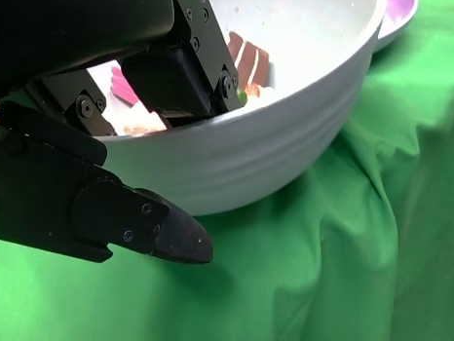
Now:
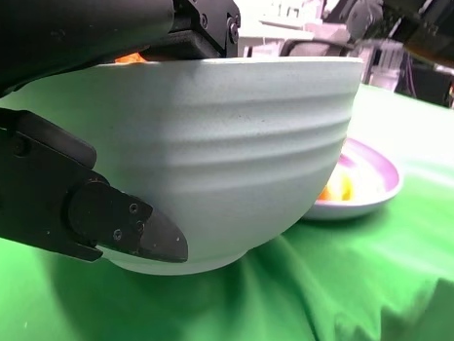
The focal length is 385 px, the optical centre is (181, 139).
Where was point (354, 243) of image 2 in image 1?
[380, 76]
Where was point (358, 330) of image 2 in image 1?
[397, 151]
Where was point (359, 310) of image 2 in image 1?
[396, 134]
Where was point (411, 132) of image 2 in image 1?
out of view
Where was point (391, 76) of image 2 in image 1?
out of view
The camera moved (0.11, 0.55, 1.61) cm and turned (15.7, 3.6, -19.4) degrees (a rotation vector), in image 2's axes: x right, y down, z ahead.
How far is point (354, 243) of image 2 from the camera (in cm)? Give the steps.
Same point in image 1: (380, 76)
Lens distortion: small
Without the rotation = (380, 76) rotated by (-15.7, -3.6, 19.4) degrees = (345, 245)
Disparity in x = 345 - 354 = -9 px, too small to triangulate
Depth by eye: about 26.8 cm
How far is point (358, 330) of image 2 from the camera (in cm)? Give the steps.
Same point in image 1: (397, 151)
Lens distortion: small
Without the rotation = (397, 151) rotated by (-15.7, -3.6, 19.4) degrees = (346, 328)
Disparity in x = 346 - 358 = -12 px
Pixels from centre = 346 - 181 = 165 px
Depth = (focal length * move right - pixels from centre * move ahead) / disparity = (385 * 0.11 - 165 * 1.61) / (-12) = (42.35 - 265.65) / (-12) = -223.3 / (-12) = 18.6 cm
